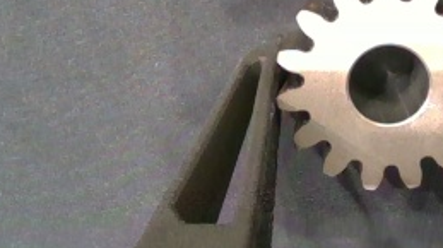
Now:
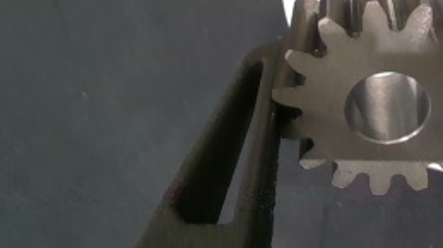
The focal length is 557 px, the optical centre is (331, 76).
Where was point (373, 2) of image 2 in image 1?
moved
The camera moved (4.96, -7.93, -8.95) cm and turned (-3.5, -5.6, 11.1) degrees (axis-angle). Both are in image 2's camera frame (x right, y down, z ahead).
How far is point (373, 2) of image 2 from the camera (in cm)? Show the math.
Same point in image 1: it moved, so can't triangulate
Depth ≈ 9.5 cm
